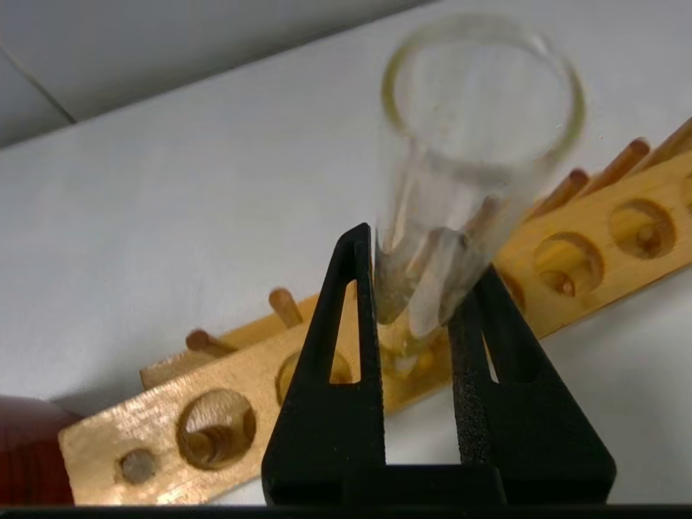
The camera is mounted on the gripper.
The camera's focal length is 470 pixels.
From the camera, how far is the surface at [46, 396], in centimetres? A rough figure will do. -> about 22 centimetres
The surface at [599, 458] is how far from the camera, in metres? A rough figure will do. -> about 0.07 metres
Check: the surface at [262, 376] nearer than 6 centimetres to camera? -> no
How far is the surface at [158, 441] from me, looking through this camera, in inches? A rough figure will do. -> about 5 inches
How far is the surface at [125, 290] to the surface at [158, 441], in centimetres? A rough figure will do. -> about 13 centimetres
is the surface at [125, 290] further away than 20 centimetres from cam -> yes
